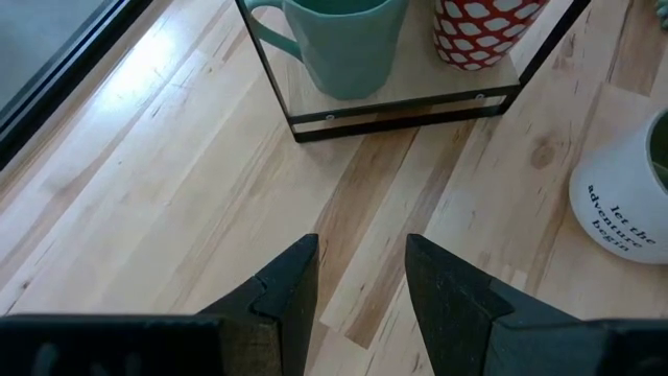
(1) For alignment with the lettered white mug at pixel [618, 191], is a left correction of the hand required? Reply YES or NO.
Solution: NO.
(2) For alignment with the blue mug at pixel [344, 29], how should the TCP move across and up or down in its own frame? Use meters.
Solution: 0.005 m left, 0.078 m up.
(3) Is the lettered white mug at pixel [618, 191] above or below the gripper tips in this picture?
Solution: Above.
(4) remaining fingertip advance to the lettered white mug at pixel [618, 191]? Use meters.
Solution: 0.119 m.
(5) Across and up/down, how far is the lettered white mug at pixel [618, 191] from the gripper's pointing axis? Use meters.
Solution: 0.182 m right, 0.023 m down.
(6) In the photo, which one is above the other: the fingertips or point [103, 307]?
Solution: The fingertips.
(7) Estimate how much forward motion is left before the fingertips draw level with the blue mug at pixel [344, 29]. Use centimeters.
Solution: 13.5 cm.
